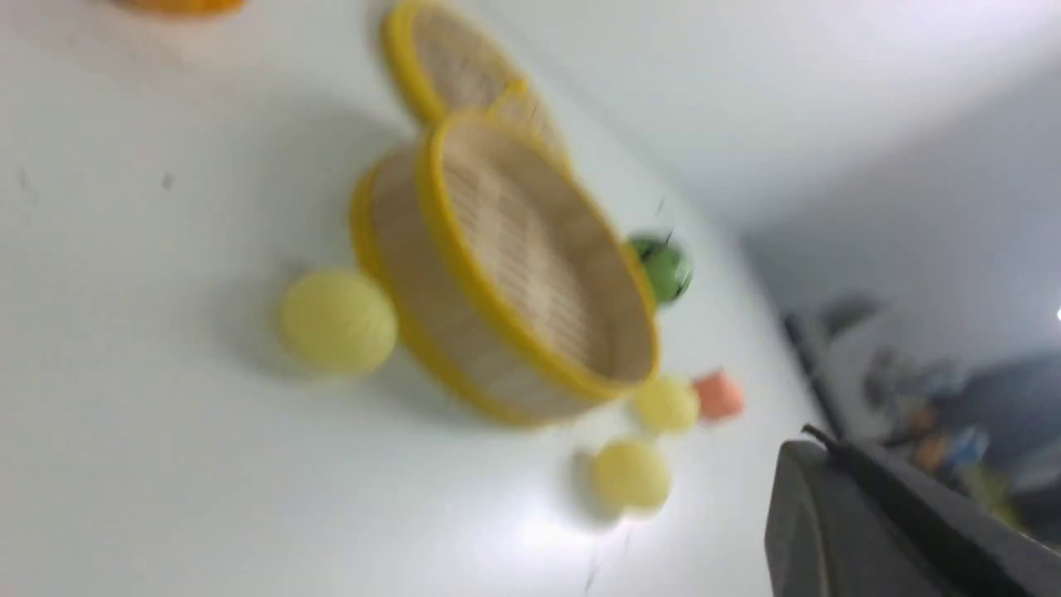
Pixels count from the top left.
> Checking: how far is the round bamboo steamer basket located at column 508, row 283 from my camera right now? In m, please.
approx. 0.47 m
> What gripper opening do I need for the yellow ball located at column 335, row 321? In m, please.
approx. 0.05 m
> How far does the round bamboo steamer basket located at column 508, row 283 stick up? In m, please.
approx. 0.08 m
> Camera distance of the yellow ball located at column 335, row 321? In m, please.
approx. 0.33 m
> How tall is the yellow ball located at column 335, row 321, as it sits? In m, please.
approx. 0.04 m
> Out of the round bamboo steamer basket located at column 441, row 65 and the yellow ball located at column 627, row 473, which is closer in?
the yellow ball
